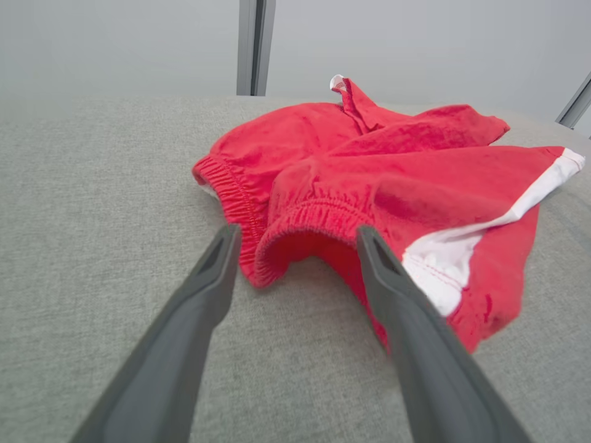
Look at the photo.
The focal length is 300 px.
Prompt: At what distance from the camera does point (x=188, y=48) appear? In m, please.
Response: The depth of point (x=188, y=48) is 0.546 metres.

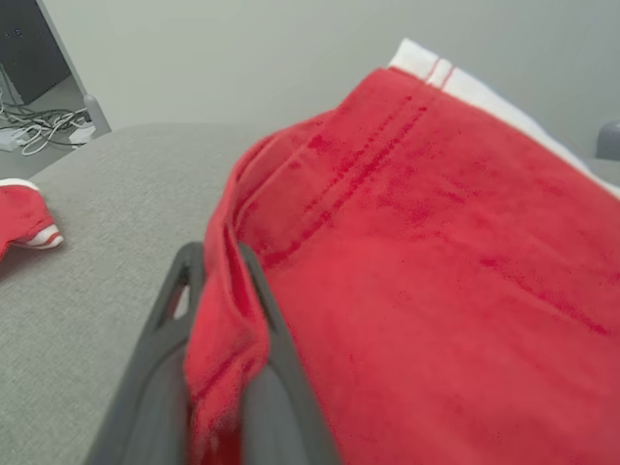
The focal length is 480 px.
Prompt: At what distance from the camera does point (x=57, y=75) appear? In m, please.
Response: The depth of point (x=57, y=75) is 1.897 metres.

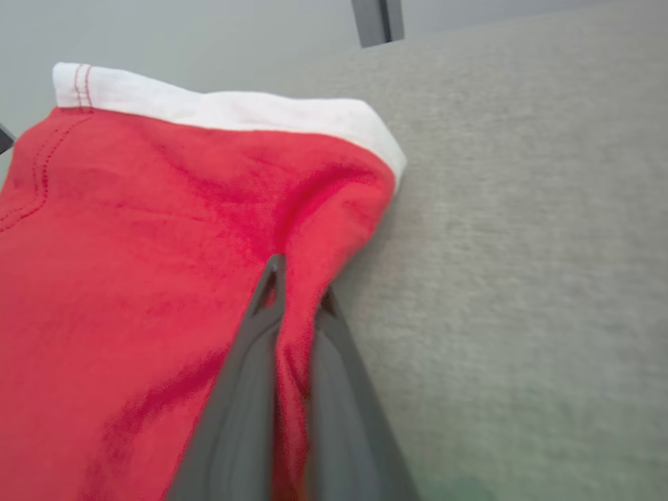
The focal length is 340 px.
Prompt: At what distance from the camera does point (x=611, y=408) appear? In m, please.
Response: The depth of point (x=611, y=408) is 0.076 metres.

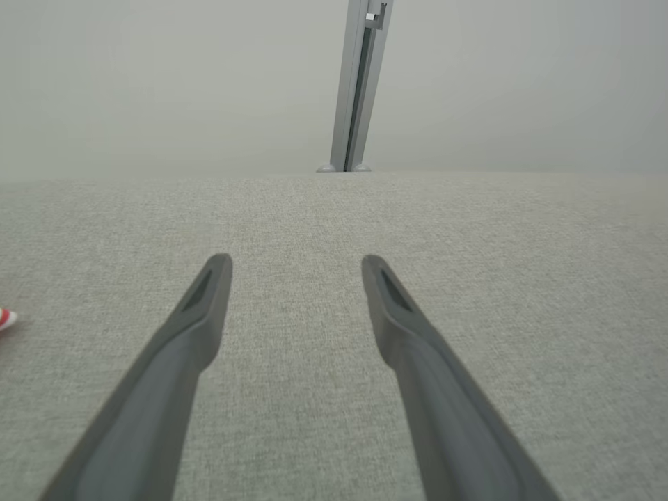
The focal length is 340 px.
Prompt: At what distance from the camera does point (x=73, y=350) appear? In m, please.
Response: The depth of point (x=73, y=350) is 0.152 metres.

